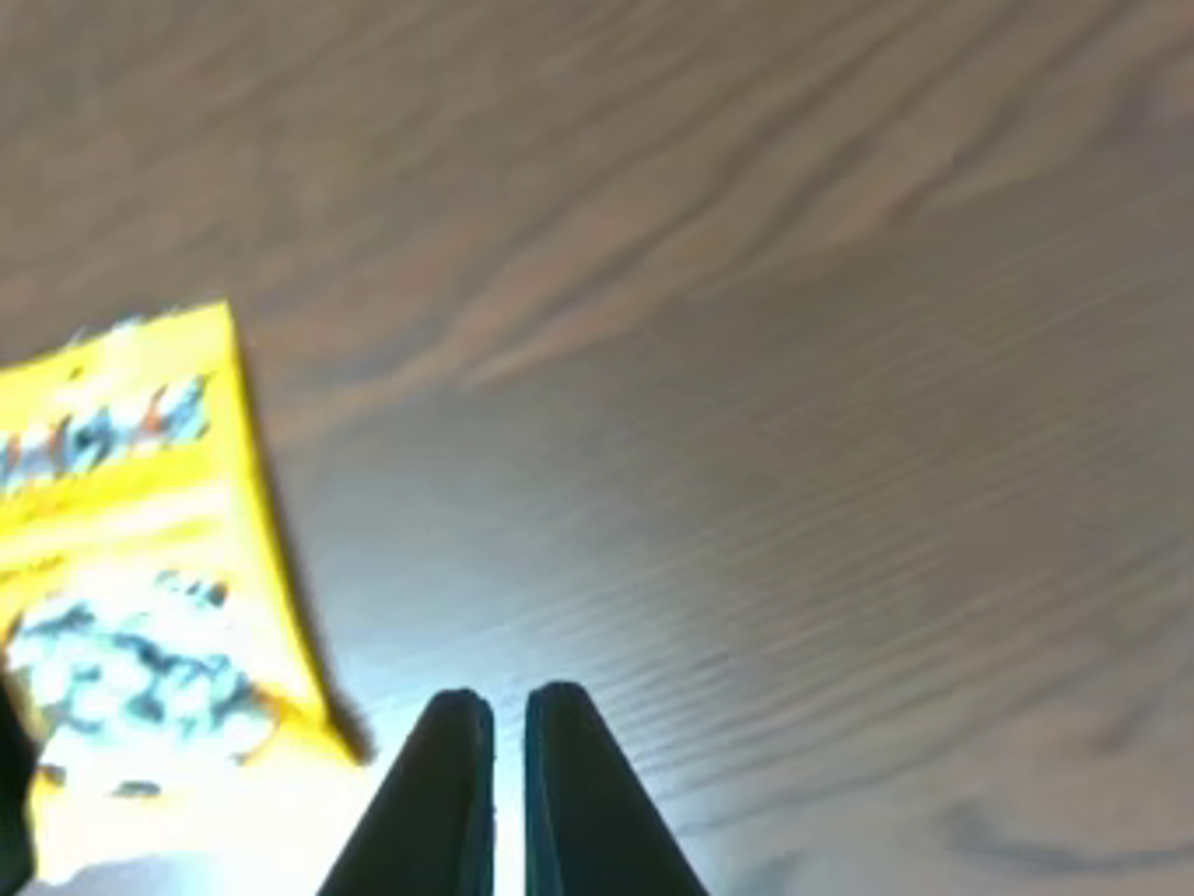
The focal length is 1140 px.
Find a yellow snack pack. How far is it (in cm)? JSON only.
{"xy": [89, 449], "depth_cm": 36.9}
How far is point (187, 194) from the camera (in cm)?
37.4
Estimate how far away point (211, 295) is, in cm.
37.6
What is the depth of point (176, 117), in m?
0.373
